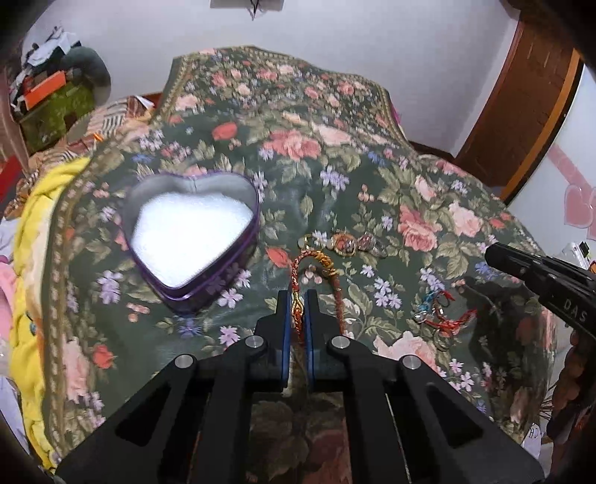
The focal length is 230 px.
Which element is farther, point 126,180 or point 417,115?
point 417,115

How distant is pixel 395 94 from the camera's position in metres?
1.37

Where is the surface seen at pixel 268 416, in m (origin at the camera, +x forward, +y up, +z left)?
(0.095, -0.094, 0.016)

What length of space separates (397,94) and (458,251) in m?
1.72

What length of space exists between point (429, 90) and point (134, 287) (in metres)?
2.06

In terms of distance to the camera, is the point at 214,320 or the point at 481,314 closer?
the point at 214,320

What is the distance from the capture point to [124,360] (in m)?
0.09

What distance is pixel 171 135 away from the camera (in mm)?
220

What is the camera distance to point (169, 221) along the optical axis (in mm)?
139

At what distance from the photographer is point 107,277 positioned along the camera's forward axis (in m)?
0.12

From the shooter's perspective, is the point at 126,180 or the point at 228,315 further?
the point at 126,180

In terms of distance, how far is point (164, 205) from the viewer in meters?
0.14

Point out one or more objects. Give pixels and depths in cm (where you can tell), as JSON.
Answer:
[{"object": "red-and-gold braided cord bracelet", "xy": [295, 273]}, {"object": "purple heart-shaped tin", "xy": [194, 238], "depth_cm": 13.6}, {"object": "flowered bedspread", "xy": [335, 156], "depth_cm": 22.7}]

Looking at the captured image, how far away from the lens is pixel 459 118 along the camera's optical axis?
1.53 metres

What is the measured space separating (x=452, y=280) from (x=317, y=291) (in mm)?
137

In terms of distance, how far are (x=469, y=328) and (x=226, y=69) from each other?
2.350ft

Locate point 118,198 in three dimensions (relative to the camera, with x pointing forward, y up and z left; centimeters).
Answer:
(15.8, 3.8, 16.4)

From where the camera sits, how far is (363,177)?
0.22 metres
